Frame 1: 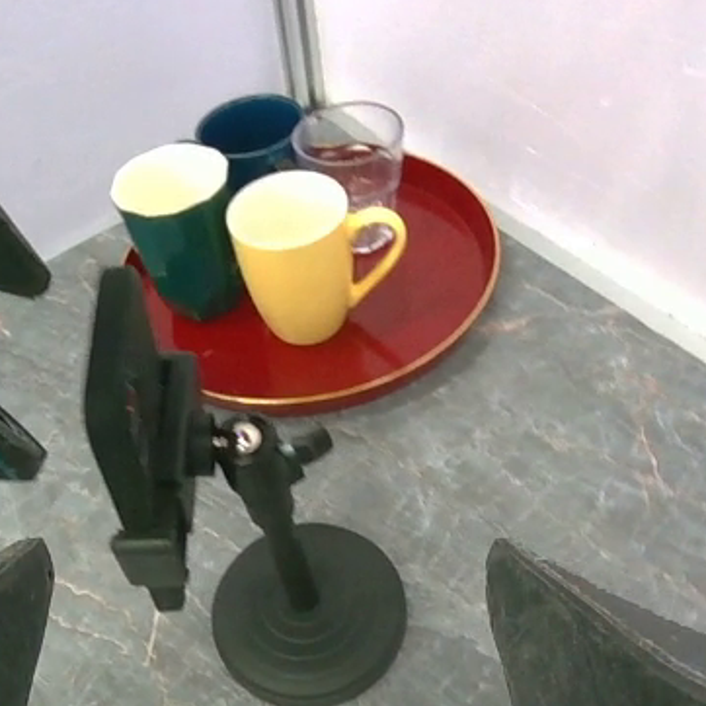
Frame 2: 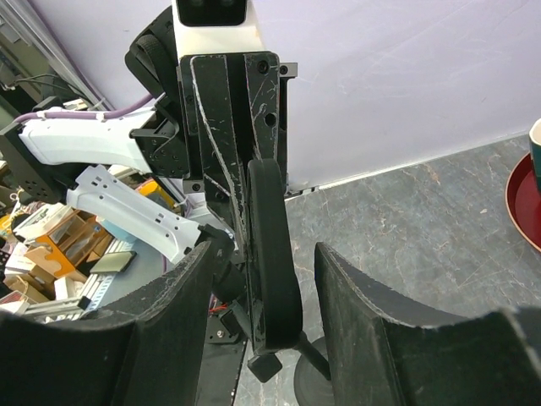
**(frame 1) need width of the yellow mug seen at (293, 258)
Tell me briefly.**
Around 0.112 m across.

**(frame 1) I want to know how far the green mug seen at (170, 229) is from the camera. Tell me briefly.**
Estimated at 0.519 m.

